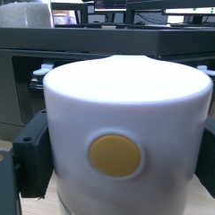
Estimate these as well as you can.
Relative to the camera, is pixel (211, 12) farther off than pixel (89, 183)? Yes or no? yes
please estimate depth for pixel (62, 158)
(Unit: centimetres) 7.1cm
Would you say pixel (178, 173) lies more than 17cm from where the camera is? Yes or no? no
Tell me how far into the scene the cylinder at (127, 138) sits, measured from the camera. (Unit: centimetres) 5.8cm
